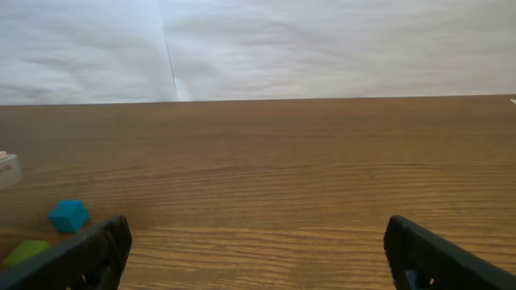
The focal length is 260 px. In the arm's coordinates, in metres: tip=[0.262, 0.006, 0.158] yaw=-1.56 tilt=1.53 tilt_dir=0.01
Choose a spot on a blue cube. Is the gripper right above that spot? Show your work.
Blue cube: pixel (68, 216)
Going straight down, the gripper lands: below the image
Error right in the image ≈ -0.230 m
Error up in the image ≈ 0.149 m
Image right, in the arm's axes = (cos(yaw), sin(yaw)) = (cos(-1.56), sin(-1.56)) = (0.011, -1.000)
Image up, in the arm's axes = (-sin(yaw), cos(yaw)) = (1.000, 0.011)
Move = error right × image right + error up × image up = -0.230 × (0.011, -1.000) + 0.149 × (1.000, 0.011) = (0.146, 0.232) m
Target = tip + move = (0.262, 0.006) + (0.146, 0.232) = (0.408, 0.238) m
Length of the move = √(0.146² + 0.232²) = 0.274 m
Lined up (within 0.02 m)? 0.274 ≥ 0.02, so no
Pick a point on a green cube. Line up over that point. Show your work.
Green cube: pixel (31, 246)
Going straight down, the gripper lands: below the image
Error right in the image ≈ -0.237 m
Error up in the image ≈ 0.104 m
Image right, in the arm's axes = (cos(yaw), sin(yaw)) = (cos(-1.56), sin(-1.56)) = (0.011, -1.000)
Image up, in the arm's axes = (-sin(yaw), cos(yaw)) = (1.000, 0.011)
Move = error right × image right + error up × image up = -0.237 × (0.011, -1.000) + 0.104 × (1.000, 0.011) = (0.101, 0.238) m
Target = tip + move = (0.262, 0.006) + (0.101, 0.238) = (0.363, 0.244) m
Length of the move = √(0.101² + 0.238²) = 0.259 m
Already lined up (within 0.02 m)? 0.259 ≥ 0.02, so no
